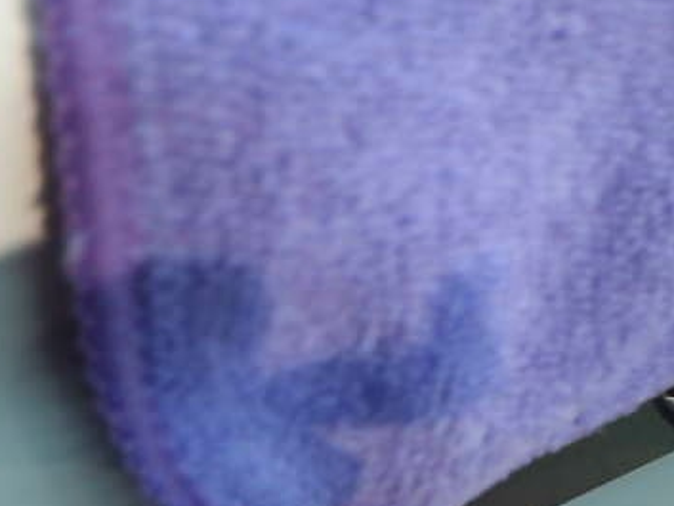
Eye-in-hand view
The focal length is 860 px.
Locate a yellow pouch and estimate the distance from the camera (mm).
No yellow pouch in view, so I can't say.
Does the cloth at (516,102) fall at a range of less than 200 mm from the camera?
yes
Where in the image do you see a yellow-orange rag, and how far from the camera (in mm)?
I'd need a view that shows the yellow-orange rag, and this one doesn't.
